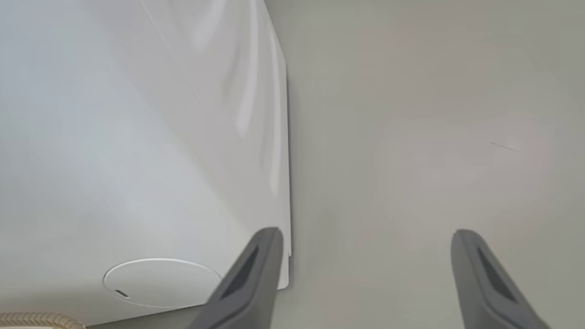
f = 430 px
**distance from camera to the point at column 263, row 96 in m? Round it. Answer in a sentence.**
It's 0.55 m away.

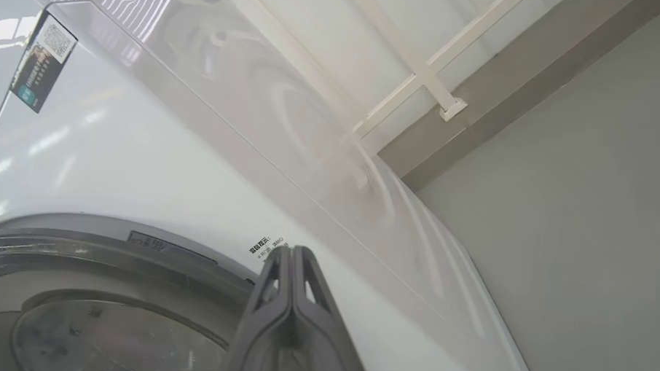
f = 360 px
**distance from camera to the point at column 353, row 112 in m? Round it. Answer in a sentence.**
It's 1.28 m away.

